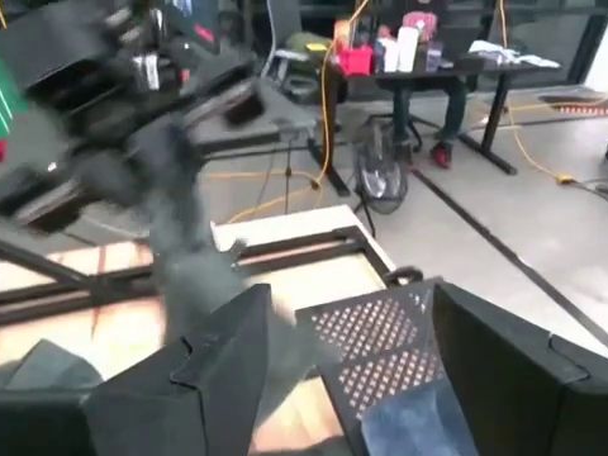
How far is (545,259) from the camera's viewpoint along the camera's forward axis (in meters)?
2.19

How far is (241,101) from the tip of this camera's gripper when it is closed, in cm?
19.4

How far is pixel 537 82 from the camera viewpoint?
4.16 m

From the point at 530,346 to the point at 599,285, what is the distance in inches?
96.66

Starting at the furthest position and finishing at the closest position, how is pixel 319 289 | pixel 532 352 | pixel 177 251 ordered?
pixel 319 289, pixel 177 251, pixel 532 352

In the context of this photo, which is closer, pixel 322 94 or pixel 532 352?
pixel 532 352

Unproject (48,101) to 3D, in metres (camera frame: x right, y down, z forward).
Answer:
(-0.136, -0.067, 0.223)

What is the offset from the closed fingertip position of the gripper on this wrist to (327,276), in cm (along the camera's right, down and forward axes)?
(3.3, 8.0, 72.4)

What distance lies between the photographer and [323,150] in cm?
288.2

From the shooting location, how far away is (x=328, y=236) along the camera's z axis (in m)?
0.93

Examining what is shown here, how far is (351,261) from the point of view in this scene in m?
0.87

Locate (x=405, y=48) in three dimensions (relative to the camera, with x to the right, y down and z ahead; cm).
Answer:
(56.5, -99.3, 225.2)

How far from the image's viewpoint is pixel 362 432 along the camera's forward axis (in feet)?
1.36

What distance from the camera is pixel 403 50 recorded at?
2.25m

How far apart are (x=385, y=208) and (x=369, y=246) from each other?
1623 millimetres

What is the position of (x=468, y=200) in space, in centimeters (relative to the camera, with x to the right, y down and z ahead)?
(107.9, -17.8, 266.1)

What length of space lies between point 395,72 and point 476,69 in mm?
516

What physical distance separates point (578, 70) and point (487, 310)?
5168 millimetres

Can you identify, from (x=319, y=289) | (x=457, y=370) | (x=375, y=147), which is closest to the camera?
(x=457, y=370)

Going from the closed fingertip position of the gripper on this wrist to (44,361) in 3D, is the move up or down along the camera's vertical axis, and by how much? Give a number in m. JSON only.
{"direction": "down", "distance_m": 0.172}

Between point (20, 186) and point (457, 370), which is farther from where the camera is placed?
point (20, 186)

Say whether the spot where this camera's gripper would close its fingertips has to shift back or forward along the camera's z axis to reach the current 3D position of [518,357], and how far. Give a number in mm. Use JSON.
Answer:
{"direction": "back", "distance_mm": 41}

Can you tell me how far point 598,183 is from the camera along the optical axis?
2827 mm

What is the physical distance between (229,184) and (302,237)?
1965 mm

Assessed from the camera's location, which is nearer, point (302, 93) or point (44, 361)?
point (44, 361)

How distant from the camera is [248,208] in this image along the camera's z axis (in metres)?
2.57

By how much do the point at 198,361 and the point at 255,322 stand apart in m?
0.02
